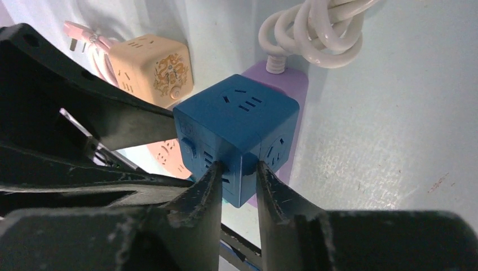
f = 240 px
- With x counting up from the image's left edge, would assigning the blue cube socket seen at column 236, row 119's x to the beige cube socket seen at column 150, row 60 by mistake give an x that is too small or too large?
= too large
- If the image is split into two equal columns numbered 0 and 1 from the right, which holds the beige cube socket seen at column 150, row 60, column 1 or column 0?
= column 1
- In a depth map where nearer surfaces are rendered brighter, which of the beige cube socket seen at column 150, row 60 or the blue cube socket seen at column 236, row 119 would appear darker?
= the beige cube socket
